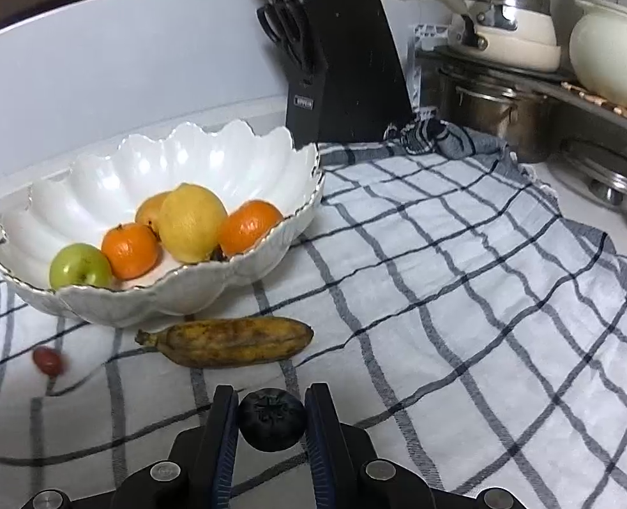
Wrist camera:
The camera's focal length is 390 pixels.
> Tell me the depth offset from the dark blueberry-like fruit at column 271, row 420 to pixel column 140, row 56.
11.9 inches.
> Can you estimate how far the dark blueberry-like fruit at column 271, row 420 is from the banana at column 228, row 342?
4.5 inches.
> Please report the distance between the lens and pixel column 188, row 20.
16.3 inches.
> How do pixel column 424, row 209 and the banana at column 228, row 342 compare, which is closer to the camera?
The banana at column 228, row 342.
> How far off is pixel column 142, row 189 from whoever took this picture?
15.3 inches.
> distance from camera to pixel column 249, row 383?
8.6 inches.
> How far is pixel column 302, row 87 from me, looking through this camera?
18.3 inches.
